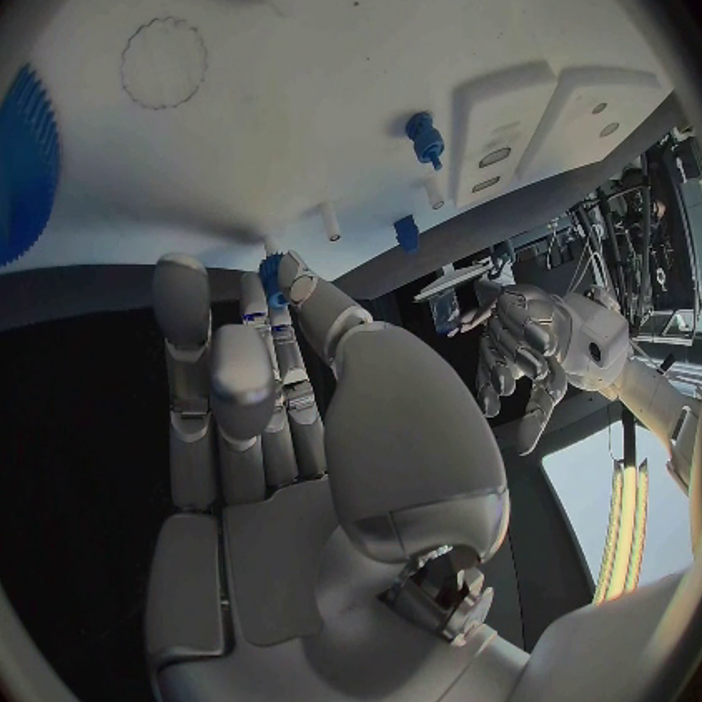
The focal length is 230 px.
The spot at pixel column 438, row 138 is how far from the camera? Answer: 7.8 cm
The spot at pixel column 268, row 215 is how far from the camera? Answer: 10.9 cm
The spot at pixel column 330, row 148 is how far from the camera? Answer: 8.2 cm
The spot at pixel column 262, row 195 is how far from the camera? Answer: 9.2 cm
The spot at pixel column 270, row 155 is how far from the camera? Answer: 7.2 cm
